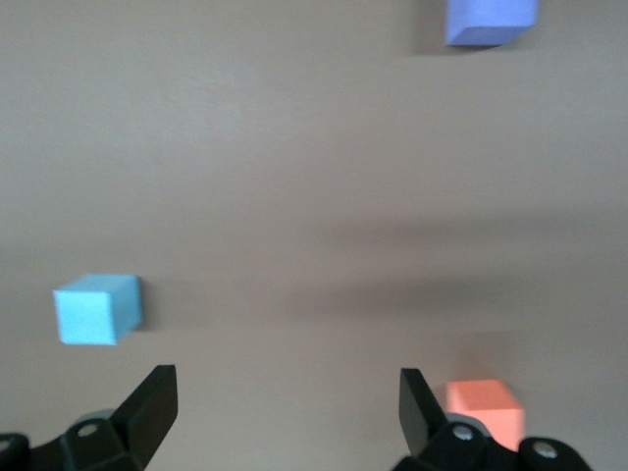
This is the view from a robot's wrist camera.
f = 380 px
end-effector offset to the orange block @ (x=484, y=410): 202 millimetres to the right, 165 millimetres down, 240 millimetres forward
